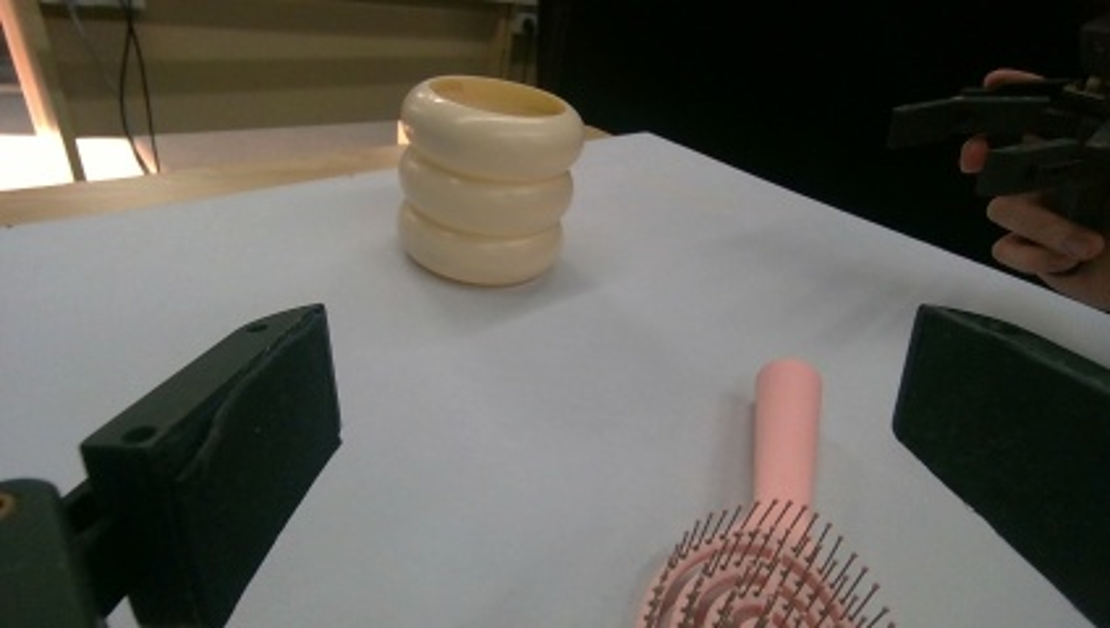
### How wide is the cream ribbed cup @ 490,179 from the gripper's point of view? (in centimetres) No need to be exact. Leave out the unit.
10

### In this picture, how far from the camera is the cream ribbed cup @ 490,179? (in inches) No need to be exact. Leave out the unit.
12

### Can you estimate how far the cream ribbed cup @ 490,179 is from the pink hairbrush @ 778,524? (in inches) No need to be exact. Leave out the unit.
8

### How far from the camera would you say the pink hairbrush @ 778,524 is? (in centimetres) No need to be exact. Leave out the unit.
20

